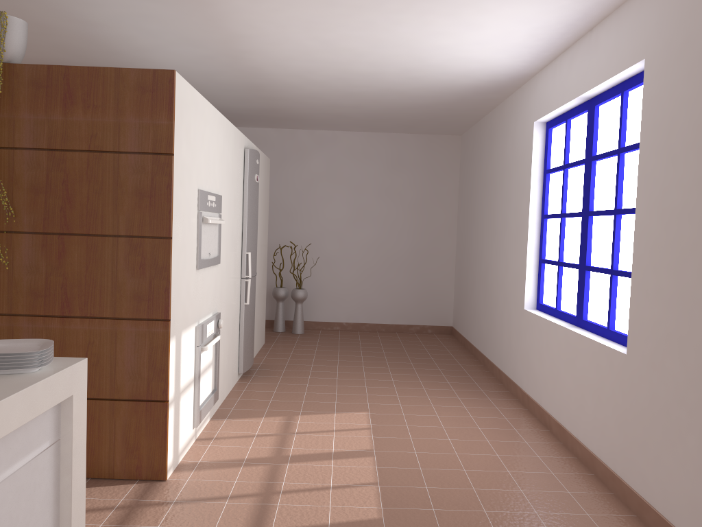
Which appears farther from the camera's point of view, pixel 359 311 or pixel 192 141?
pixel 359 311

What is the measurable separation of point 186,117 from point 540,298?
9.60 feet

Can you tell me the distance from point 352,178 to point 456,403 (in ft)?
12.4

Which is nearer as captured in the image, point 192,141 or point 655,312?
point 655,312

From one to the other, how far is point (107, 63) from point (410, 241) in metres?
4.14

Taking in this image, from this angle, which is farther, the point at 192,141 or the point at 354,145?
the point at 354,145

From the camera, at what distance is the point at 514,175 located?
511 cm

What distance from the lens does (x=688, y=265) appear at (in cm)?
248

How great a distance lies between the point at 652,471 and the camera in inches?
107

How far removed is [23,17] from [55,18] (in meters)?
0.20

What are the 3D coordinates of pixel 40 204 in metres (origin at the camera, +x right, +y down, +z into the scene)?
(-1.49, -0.28, 2.92)

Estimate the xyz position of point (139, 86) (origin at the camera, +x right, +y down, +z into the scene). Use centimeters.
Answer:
(-101, -84, 289)

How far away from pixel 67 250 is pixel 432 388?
10.1 feet

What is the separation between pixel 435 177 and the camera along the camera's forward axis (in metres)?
7.62

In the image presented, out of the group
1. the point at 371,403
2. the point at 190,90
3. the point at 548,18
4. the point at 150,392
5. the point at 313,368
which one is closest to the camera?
the point at 150,392

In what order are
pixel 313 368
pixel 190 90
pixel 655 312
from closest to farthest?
pixel 655 312 → pixel 190 90 → pixel 313 368

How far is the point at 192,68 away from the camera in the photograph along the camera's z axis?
480cm

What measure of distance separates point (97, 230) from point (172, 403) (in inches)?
36.6

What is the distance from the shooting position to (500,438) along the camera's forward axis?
3.82 metres

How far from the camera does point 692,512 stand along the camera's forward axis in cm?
239

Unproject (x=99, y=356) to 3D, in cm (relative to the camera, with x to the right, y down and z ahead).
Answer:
(-122, 45, 296)

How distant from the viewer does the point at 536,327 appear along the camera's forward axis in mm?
4390

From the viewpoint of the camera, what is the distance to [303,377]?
17.1ft
